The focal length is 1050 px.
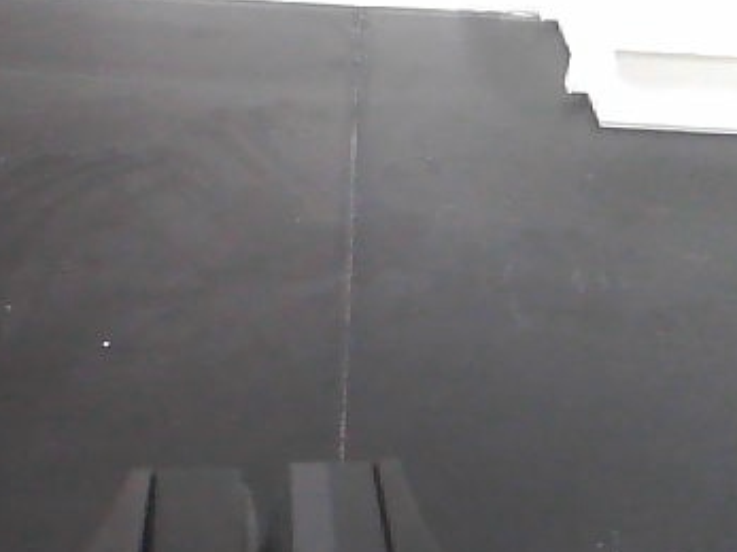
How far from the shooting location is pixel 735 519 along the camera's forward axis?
0.346m

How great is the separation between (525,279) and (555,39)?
31.2 centimetres

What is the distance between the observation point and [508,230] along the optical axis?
493mm

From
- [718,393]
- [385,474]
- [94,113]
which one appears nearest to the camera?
[385,474]

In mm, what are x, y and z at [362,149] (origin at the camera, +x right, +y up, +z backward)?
(-3, 67, -556)

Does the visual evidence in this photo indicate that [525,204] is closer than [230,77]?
Yes

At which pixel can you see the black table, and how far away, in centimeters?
(28,243), 45.1 centimeters

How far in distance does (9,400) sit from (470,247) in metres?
0.215

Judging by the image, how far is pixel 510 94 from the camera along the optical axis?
2.078 ft

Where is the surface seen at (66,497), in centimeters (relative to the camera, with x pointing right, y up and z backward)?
(-9.5, -7.0, -32.3)

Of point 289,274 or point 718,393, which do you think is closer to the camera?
point 718,393

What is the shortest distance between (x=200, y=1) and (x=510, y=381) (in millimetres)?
464

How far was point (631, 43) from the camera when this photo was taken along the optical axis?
557 millimetres

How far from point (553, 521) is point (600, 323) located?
4.65 inches

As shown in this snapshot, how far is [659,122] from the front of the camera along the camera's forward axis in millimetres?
599

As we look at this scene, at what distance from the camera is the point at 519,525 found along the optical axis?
0.333m

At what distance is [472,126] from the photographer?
1.945 ft

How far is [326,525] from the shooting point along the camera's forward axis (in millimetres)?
100
